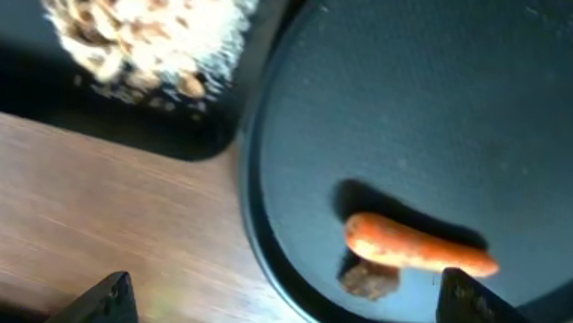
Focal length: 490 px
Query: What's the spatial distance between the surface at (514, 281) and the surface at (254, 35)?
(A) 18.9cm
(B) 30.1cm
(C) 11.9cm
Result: (B)
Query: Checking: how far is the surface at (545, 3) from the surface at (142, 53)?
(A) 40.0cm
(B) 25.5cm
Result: (B)
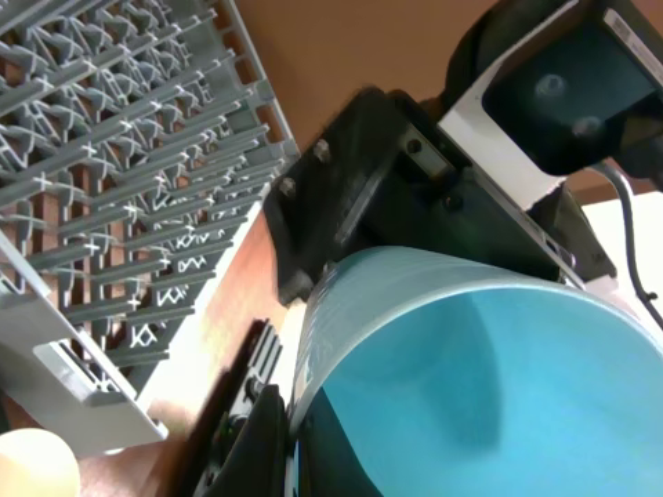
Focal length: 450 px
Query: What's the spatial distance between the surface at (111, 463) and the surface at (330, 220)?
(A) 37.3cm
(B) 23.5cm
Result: (A)
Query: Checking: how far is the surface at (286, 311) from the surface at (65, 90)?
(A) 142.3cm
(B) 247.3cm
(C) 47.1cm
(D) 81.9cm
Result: (C)
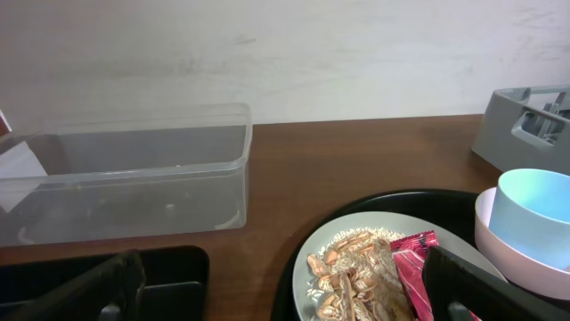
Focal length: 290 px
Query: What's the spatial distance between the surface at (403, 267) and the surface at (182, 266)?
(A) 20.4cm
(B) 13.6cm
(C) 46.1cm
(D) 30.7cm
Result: (A)
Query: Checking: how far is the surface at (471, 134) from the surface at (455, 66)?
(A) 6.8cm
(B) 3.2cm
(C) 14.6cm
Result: (C)
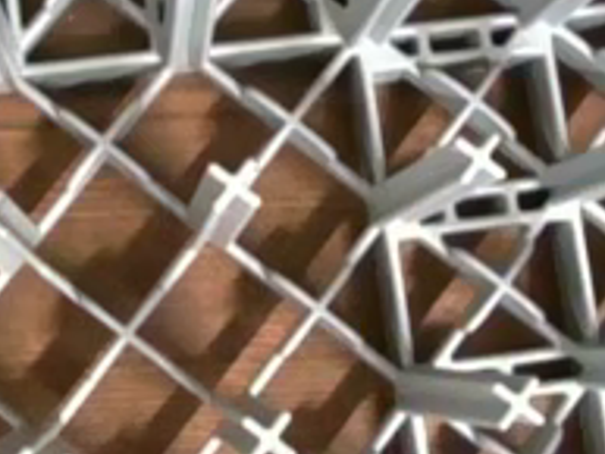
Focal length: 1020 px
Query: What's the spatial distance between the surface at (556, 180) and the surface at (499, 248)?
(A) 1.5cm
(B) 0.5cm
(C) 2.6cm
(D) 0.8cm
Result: (C)
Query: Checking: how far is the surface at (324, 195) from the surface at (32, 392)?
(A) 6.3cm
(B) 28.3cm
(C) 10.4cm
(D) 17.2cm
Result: (C)
